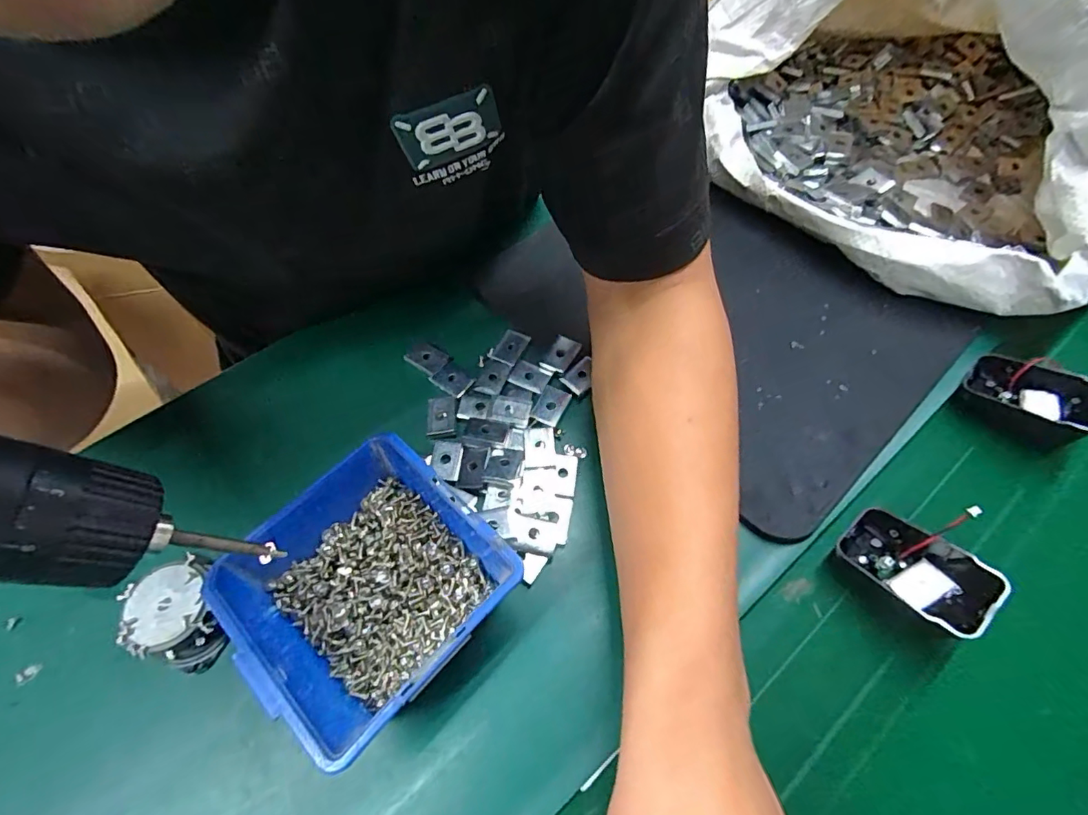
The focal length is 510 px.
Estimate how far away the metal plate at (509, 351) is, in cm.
37.2
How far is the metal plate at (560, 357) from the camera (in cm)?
36.4
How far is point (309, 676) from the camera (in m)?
0.234
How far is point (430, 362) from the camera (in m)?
0.364
